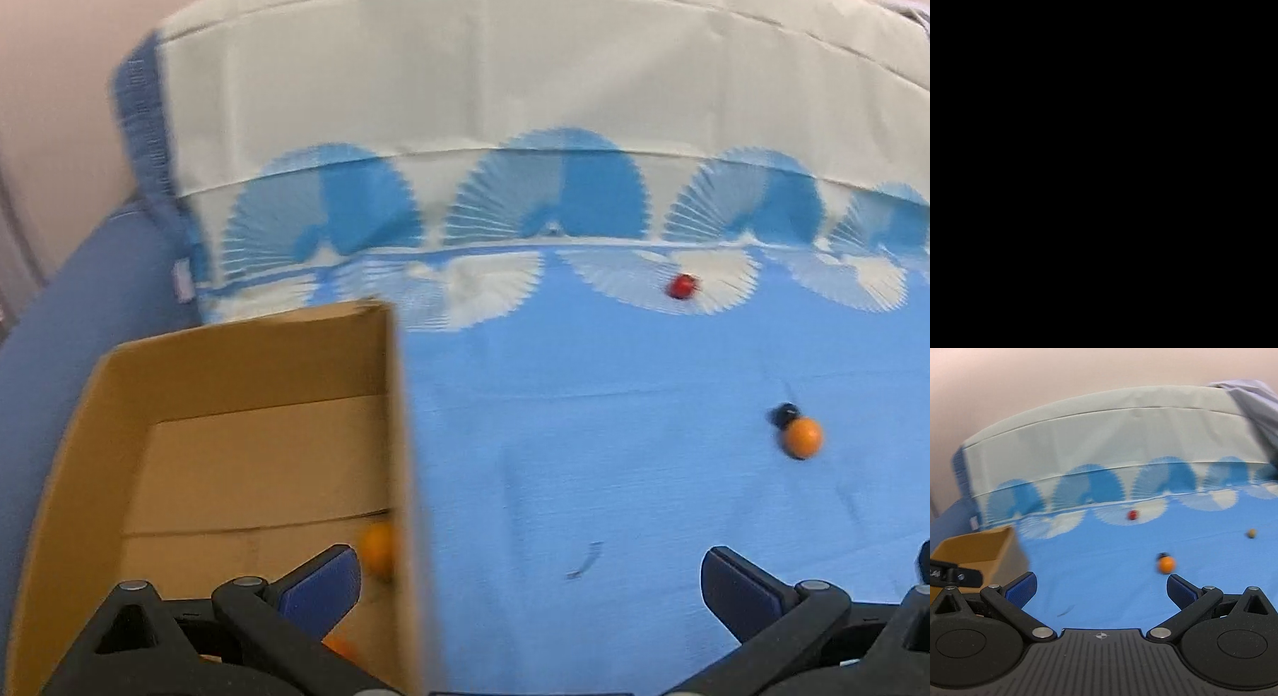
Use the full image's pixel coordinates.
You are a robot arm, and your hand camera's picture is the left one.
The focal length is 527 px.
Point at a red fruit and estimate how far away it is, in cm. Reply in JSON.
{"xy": [684, 287], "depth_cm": 60.4}
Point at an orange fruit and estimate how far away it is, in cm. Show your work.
Pixel: (378, 549)
Endpoints: (376, 520), (376, 580)
Size in pixels = 580 - 520 = 60 px
Real size ~ 4.1 cm
Distance = focal length * real size / size in pixels = 527 * 4.1 / 60 = 36.0 cm
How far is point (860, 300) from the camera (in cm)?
63.6
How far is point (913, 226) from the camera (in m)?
0.717
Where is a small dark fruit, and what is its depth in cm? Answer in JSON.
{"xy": [785, 415], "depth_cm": 48.3}
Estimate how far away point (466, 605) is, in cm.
37.3
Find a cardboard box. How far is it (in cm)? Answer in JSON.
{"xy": [218, 376], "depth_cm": 41.4}
